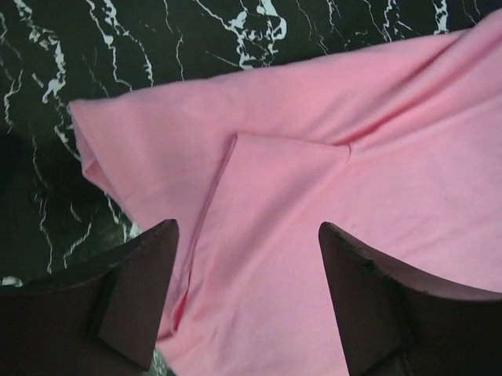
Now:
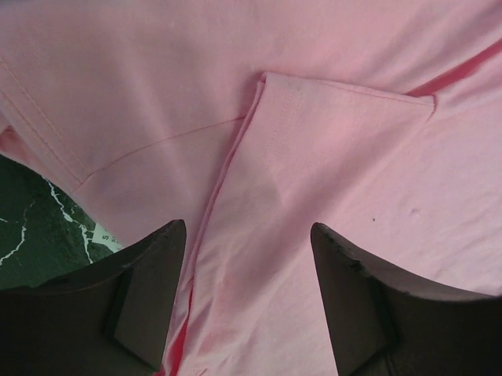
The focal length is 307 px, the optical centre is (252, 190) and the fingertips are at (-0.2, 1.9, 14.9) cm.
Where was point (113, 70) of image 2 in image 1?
[151, 133]
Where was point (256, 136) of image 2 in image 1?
[233, 171]
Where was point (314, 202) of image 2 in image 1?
[274, 213]
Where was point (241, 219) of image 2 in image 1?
[225, 223]
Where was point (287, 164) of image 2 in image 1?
[254, 188]
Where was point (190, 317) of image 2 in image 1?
[188, 290]
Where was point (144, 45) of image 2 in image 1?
[169, 120]
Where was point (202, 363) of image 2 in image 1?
[196, 327]
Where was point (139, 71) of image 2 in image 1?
[165, 134]
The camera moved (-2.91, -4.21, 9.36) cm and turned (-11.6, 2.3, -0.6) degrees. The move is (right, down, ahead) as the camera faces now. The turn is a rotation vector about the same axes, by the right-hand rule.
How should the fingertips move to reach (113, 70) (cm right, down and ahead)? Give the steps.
Match in image 1: (151, 133)
Lens distortion: small
Corrected for the turn = (151, 133) rotated by (11.6, -2.3, 0.6) degrees = (131, 63)
Parallax in x = 131 - 113 = 18 px
Pixels from centre = 131 - 252 = -121 px
Depth = (focal length * move right - pixels from centre * move ahead) / parallax = (307 * (-2.91) - (-121) * 9.36) / 18 = (-893.37 - (-1132.56)) / 18 = 239.19 / 18 = 13.3 cm
Right of the camera = (x - centre x) * depth / focal length = (113 - 252) * 13.3 / 307 = -6.0 cm
Down from the camera = (y - centre y) * depth / focal length = (70 - 190) * 13.3 / 307 = -5.2 cm
From the fingertips = (right, down, depth) - fingertips = (-6.0, -5.2, 13.3) - (-0.2, 1.9, 14.9) = (-5.8, -7.1, -1.6) cm
Would the fingertips close on that exact spot? no
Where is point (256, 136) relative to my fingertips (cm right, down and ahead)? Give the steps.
Match in image 1: (233, 171)
Lens distortion: small
Corrected for the turn = (233, 171) rotated by (11.6, -2.3, 0.6) degrees = (220, 106)
Parallax in x = 220 - 256 = -36 px
Pixels from centre = 220 - 252 = -32 px
Depth = (focal length * move right - pixels from centre * move ahead) / parallax = (307 * (-2.91) - (-32) * 9.36) / (-36) = (-893.37 - (-299.52)) / (-36) = -593.85 / (-36) = 16.5 cm
Right of the camera = (x - centre x) * depth / focal length = (256 - 252) * 16.5 / 307 = 0.2 cm
Down from the camera = (y - centre y) * depth / focal length = (136 - 190) * 16.5 / 307 = -2.9 cm
From the fingertips = (right, down, depth) - fingertips = (0.2, -2.9, 16.5) - (-0.2, 1.9, 14.9) = (0.4, -4.8, 1.6) cm
Would the fingertips close on that exact spot? no
